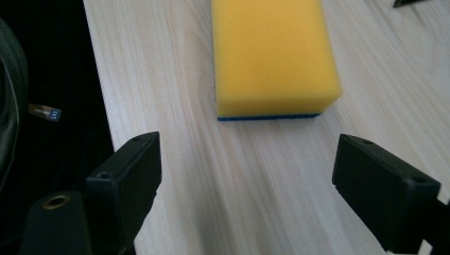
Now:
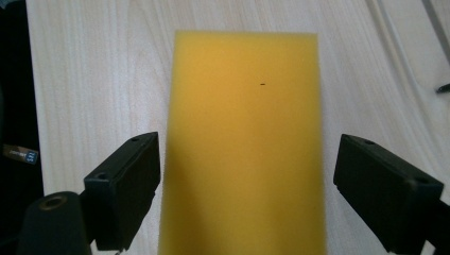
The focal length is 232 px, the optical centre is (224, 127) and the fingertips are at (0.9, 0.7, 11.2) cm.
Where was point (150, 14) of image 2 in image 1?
out of view
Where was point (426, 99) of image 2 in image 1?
[386, 11]
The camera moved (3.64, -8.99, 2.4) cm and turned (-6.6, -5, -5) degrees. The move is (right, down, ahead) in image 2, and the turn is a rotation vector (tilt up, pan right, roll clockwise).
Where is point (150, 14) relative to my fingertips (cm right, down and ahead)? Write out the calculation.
Match in image 1: out of view, so can't triangulate
Depth ~ 15.2 cm
Right of the camera = (x - centre x) * depth / focal length = (150 - 224) * 15.2 / 232 = -4.8 cm
Down from the camera = (y - centre y) * depth / focal length = (14 - 127) * 15.2 / 232 = -7.4 cm
From the fingertips = (right, down, depth) - fingertips = (-4.8, -7.4, 15.2) - (0.9, 0.7, 11.2) = (-5.7, -8.1, 4.0) cm
Between the fingers? no
